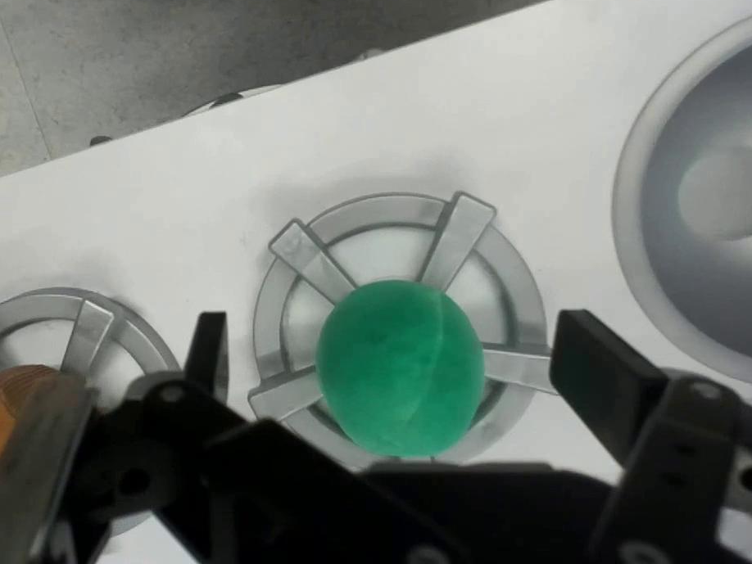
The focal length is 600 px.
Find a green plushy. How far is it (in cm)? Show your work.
Pixel: (402, 367)
Endpoints: (315, 369), (485, 369)
Apparent size = 485 - 315 = 170 px
True size ≈ 6.6 cm
Distance from the camera = focal length × true size / apparent size = 600 × 6.6 / 170 = 23.3 cm
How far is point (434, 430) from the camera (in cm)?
22.0
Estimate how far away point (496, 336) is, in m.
0.285
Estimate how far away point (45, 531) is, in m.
0.079
